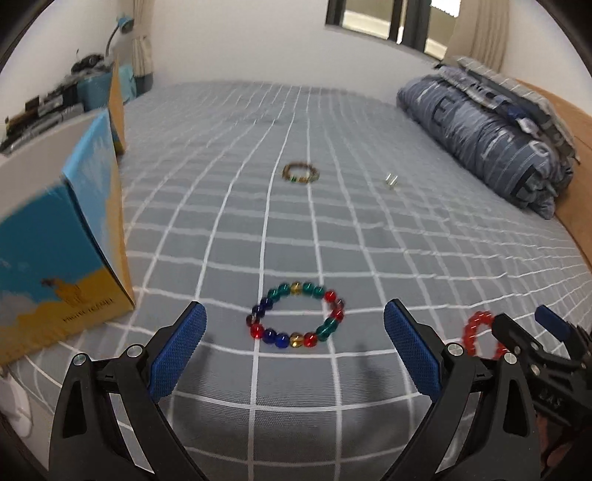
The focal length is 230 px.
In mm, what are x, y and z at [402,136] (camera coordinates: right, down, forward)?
(407, -400, 719)

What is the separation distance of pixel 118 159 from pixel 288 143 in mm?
359

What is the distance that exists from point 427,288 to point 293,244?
13.8cm

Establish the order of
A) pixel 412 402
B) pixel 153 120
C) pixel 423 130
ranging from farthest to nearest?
pixel 423 130 → pixel 153 120 → pixel 412 402

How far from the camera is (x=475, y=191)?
1.387 feet

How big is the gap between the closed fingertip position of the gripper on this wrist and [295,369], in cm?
4.4

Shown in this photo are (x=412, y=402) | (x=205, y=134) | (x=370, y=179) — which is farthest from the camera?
(x=205, y=134)

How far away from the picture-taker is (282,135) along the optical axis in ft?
1.614

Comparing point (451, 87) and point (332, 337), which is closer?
point (332, 337)

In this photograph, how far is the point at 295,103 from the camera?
81.3 cm

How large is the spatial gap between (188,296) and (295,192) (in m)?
0.180

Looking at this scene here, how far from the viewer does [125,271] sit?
0.483 ft

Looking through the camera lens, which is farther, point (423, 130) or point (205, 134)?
point (423, 130)

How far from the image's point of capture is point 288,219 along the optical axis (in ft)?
0.779

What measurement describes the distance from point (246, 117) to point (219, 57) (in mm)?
689

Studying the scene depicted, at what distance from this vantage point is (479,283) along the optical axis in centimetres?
20.5

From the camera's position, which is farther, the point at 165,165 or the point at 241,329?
the point at 165,165

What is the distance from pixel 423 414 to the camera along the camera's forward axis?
0.101 metres

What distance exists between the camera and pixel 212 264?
0.603 feet

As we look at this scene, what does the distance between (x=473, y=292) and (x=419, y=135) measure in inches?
33.48

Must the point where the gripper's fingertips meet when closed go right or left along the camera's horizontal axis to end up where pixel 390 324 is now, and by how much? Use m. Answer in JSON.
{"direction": "right", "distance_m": 0.049}

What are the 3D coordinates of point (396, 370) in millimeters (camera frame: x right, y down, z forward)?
(70, 87, 127)

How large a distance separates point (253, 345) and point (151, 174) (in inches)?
11.42

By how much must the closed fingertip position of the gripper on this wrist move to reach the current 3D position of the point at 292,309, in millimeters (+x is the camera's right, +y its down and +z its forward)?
(-1, 15, 33)

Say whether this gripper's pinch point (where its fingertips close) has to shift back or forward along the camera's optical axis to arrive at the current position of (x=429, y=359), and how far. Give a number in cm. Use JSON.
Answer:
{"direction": "back", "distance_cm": 6.7}

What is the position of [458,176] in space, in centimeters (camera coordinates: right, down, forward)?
(46.0, -18.6, 49.8)

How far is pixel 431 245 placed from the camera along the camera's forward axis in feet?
0.795
